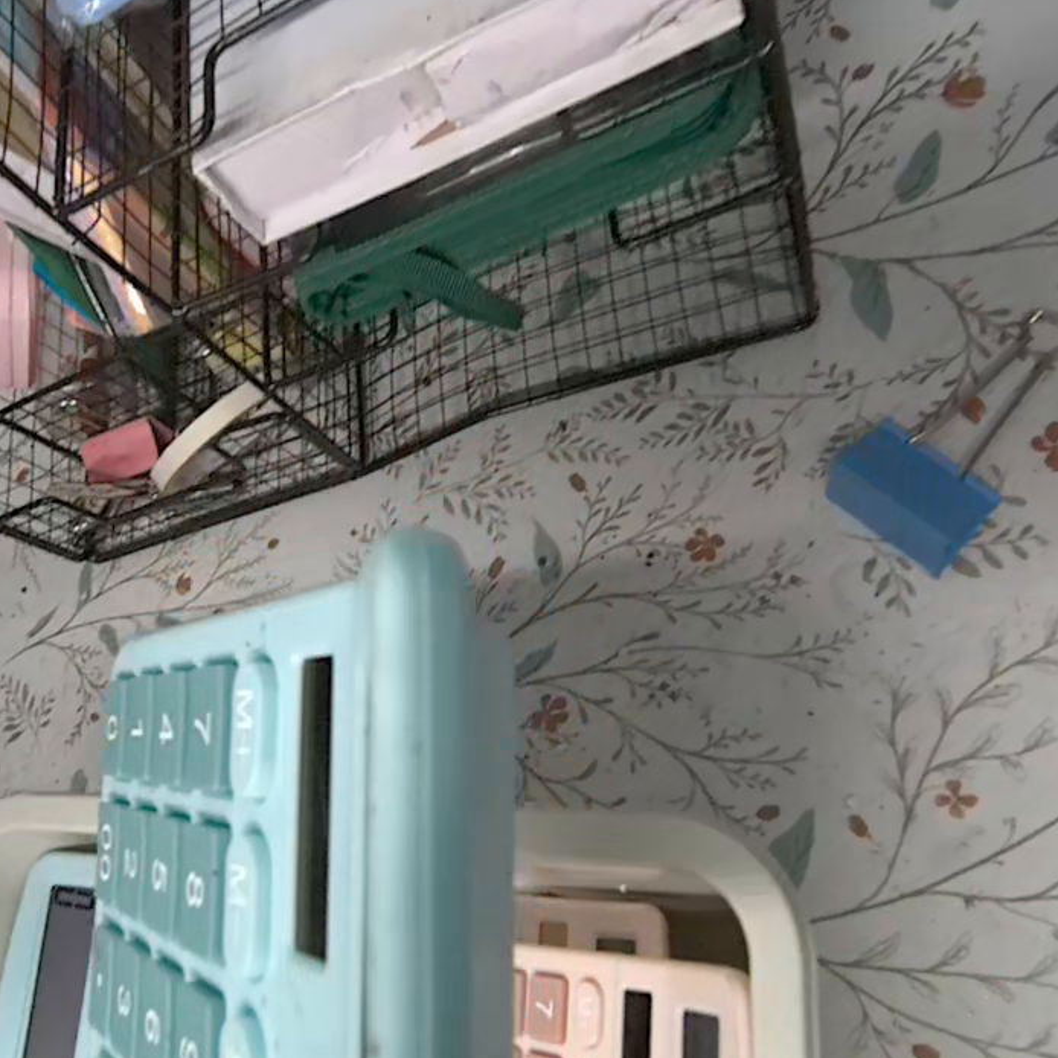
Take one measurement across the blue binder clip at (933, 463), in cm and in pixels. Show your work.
True size: about 9.2 cm
Endpoints: (877, 536), (1032, 338)
Apparent size = sqrt((1032 - 877)^2 + (536 - 338)^2) = 251 px
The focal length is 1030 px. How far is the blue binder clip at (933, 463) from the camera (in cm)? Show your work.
Depth = focal length * true size / apparent size = 1030 * 9.2 / 251 = 37.8 cm
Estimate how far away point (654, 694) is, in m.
0.415
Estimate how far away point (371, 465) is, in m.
0.506
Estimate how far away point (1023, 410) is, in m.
0.376
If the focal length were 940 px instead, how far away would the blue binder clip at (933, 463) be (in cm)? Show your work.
Depth = focal length * true size / apparent size = 940 * 9.2 / 251 = 34.5 cm
